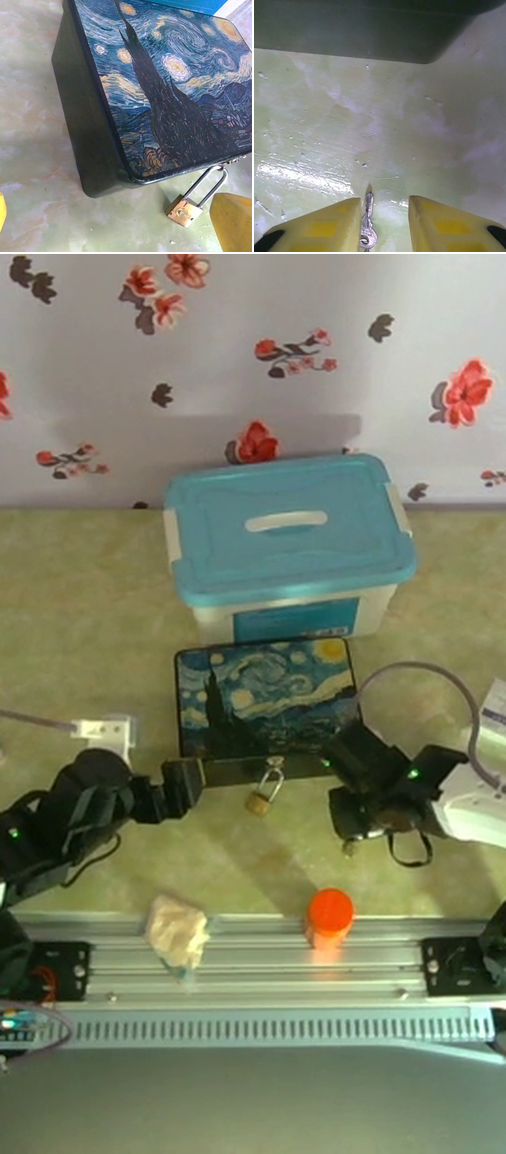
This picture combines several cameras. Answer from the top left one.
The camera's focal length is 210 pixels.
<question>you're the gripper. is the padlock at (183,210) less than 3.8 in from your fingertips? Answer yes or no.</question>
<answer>no</answer>
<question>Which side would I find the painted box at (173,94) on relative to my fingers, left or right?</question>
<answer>right</answer>
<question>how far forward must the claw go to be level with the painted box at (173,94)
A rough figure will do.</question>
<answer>4 in</answer>
